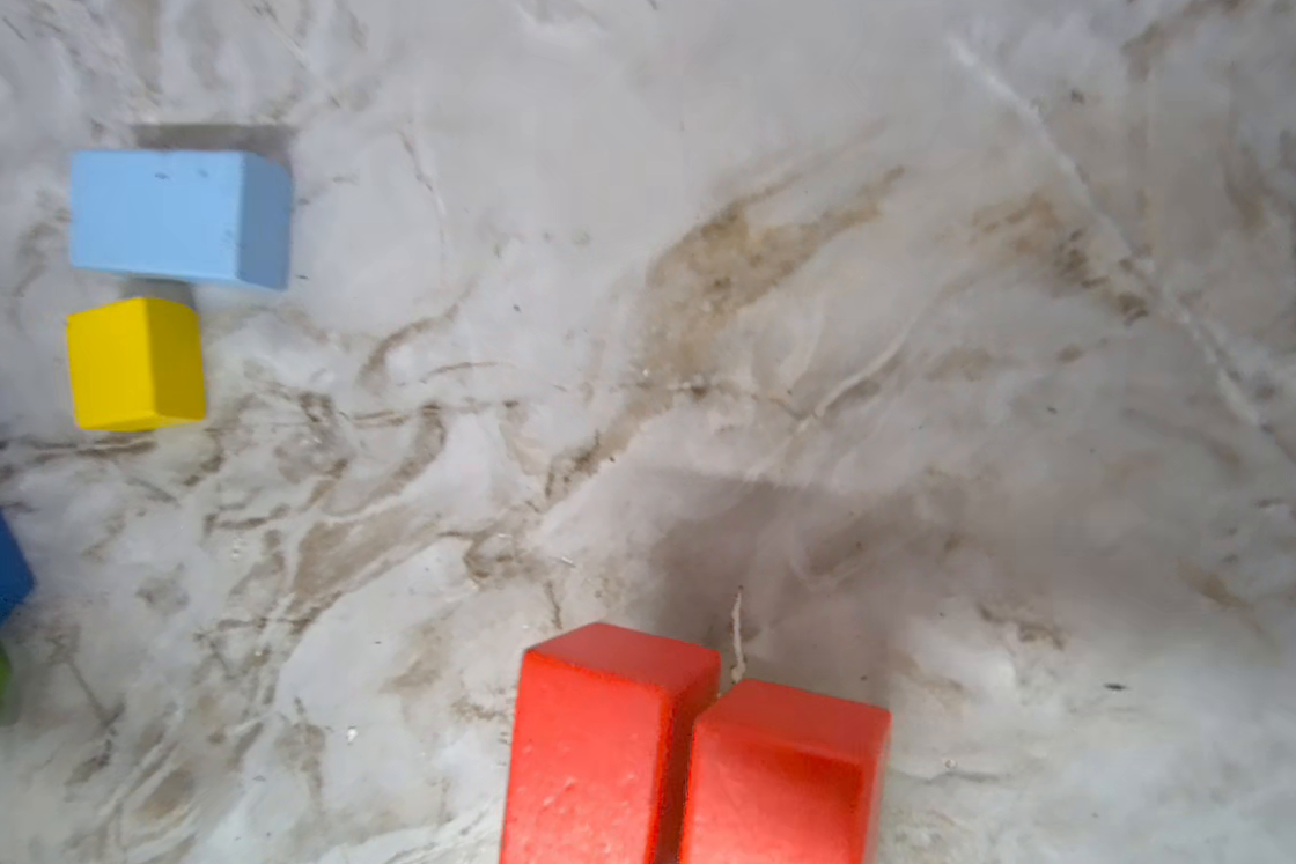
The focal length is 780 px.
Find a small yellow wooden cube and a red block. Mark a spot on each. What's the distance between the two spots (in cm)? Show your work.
Small yellow wooden cube: pixel (137, 341), depth ≈ 20.4 cm
Red block: pixel (785, 761), depth ≈ 12.1 cm
Gap in the image plane ≈ 18.0 cm
Depth gap = 20.4 - 12.1 = 8.3 cm
Distance = sqrt(gap in the image plane^2 + depth gap^2) = sqrt(18.0^2 + 8.3^2) = 19.8 cm
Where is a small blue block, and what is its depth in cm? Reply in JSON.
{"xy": [183, 216], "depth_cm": 19.6}
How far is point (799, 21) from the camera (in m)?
0.158
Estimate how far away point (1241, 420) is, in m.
0.138
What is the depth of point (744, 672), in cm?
17.1
